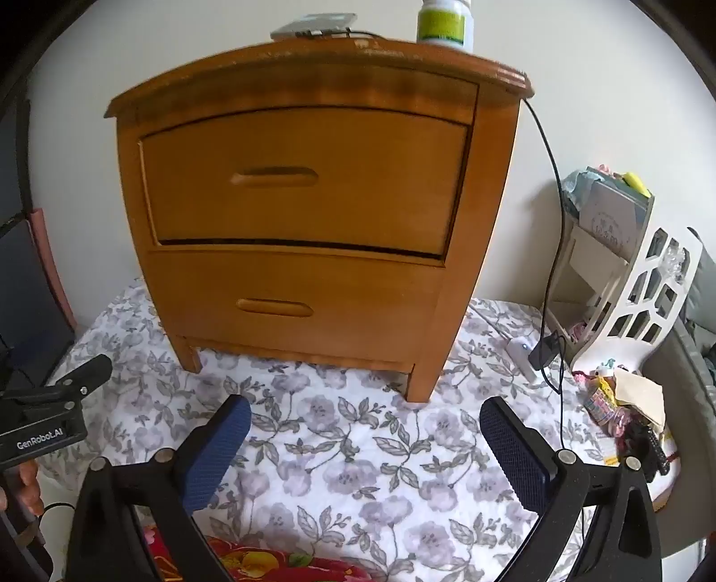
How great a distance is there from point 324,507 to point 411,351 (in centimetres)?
25.1

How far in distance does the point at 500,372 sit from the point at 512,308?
0.27 meters

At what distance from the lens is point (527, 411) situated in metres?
0.41

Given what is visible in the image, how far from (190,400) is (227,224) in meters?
0.32

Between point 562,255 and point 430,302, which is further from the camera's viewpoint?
point 562,255

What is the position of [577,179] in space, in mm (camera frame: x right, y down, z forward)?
(510, -278, 457)

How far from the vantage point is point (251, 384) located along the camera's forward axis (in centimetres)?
44.4

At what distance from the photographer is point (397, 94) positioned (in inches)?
8.28

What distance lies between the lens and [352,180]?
0.27 meters

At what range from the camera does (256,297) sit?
0.33 m

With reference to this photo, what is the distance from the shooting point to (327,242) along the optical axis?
0.31 meters

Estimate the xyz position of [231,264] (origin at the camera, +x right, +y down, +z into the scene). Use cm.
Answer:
(-15.2, -3.4, 30.9)

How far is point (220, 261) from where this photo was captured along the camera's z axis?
1.008ft

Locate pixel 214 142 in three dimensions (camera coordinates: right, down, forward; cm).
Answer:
(-15.7, -16.7, 24.2)

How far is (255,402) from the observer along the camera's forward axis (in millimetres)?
413

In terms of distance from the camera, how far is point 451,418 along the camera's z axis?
0.41 meters

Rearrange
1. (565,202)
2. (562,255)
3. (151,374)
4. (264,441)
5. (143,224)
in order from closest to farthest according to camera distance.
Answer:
(143,224)
(264,441)
(151,374)
(565,202)
(562,255)

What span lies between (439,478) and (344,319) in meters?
0.27

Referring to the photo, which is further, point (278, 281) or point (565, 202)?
point (565, 202)

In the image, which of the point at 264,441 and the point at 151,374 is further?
the point at 151,374

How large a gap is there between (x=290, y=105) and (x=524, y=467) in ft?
1.03

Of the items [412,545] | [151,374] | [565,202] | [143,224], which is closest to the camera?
[412,545]

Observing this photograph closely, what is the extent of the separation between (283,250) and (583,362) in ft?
2.26
